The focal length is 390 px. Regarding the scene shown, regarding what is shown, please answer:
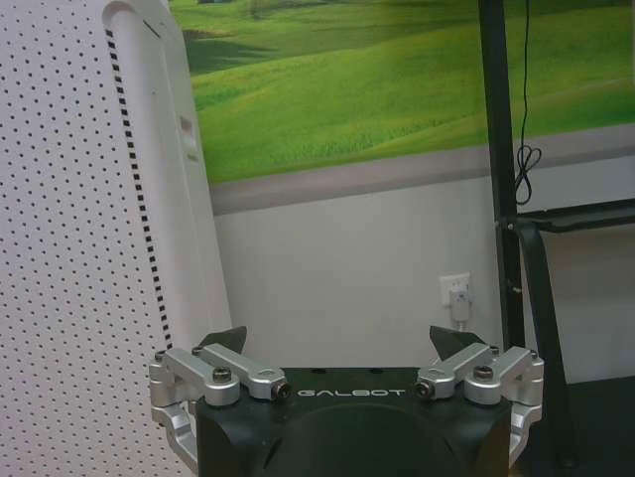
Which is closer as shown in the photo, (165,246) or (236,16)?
(165,246)

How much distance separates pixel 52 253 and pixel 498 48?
960 mm

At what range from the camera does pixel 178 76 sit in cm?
67.9

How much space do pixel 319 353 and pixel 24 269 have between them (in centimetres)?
76.1

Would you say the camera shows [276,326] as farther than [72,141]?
Yes

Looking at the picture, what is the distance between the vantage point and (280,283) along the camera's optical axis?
1073 mm

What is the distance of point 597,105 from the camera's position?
1011mm

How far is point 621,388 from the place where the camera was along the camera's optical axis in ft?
3.38

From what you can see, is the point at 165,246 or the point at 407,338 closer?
the point at 165,246

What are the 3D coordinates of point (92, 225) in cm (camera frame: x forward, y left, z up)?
(50.8, 29.6, 2.5)

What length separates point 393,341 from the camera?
109.9cm

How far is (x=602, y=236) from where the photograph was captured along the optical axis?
1057mm

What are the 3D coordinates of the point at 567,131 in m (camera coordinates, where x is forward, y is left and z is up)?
(1.020, -0.655, 0.296)

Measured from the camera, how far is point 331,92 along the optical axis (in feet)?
3.30

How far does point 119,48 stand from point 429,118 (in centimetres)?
75.6

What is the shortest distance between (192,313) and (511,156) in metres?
0.78

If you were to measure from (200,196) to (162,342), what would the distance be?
0.29 metres

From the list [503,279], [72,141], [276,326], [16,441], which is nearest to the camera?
[72,141]

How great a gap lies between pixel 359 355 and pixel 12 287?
0.83m

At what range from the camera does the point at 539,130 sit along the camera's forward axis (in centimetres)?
102.0

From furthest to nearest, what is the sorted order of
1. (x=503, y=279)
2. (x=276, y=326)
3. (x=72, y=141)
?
(x=276, y=326), (x=503, y=279), (x=72, y=141)

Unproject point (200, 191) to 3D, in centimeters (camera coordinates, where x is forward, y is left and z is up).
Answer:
(72.1, 21.8, 9.7)

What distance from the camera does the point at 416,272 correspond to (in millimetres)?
1072
